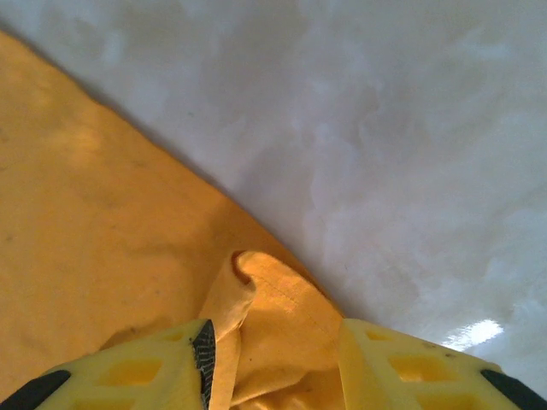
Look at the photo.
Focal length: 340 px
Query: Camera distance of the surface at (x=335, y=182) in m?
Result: The depth is 0.145 metres.
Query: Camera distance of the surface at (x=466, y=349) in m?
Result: The depth is 0.145 metres.
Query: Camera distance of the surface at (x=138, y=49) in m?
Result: The depth is 0.159 metres.
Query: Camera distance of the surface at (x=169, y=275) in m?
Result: The depth is 0.179 metres.
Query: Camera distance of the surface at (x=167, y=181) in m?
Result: The depth is 0.167 metres.
